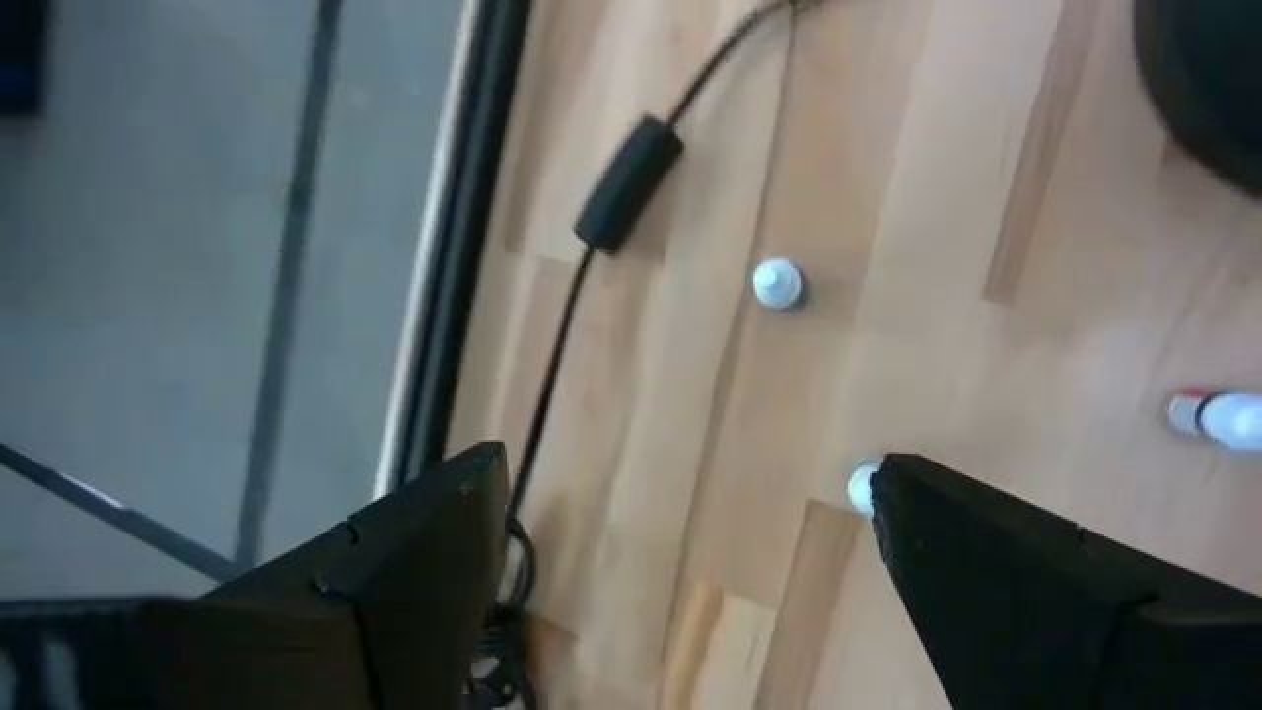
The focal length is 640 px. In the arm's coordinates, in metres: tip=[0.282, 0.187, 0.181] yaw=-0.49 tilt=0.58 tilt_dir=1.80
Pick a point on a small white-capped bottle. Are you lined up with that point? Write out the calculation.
Small white-capped bottle: at (777, 286)
Where the gripper would land: (827, 435)
Error right in the picture ≈ -0.013 m
Error up in the picture ≈ 0.059 m
Picture right, in the arm's axes = (cos(yaw), sin(yaw)) = (cos(-0.49), sin(-0.49)) = (0.882, -0.471)
Picture up, in the arm's axes = (-sin(yaw), cos(yaw)) = (0.471, 0.882)
Move = error right × picture right + error up × picture up = -0.013 × (0.882, -0.471) + 0.059 × (0.471, 0.882) = (0.016, 0.058) m
New position = tip + move = (0.282, 0.187) + (0.016, 0.058) = (0.298, 0.245) m
Distance to move = √(0.016² + 0.058²) = 0.060 m
Lined up (within 0.02 m)? 0.060 ≥ 0.02, so no
